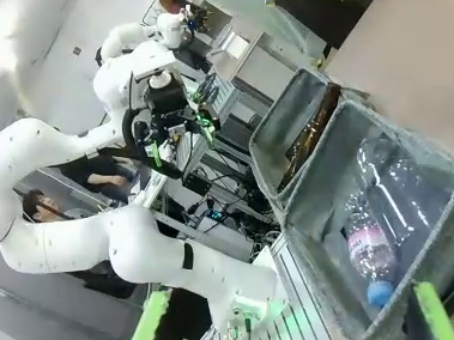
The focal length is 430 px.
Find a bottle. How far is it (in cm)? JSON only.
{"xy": [373, 259], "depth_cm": 51.4}
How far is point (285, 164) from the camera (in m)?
0.932
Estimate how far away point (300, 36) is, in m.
1.214
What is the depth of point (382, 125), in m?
0.517
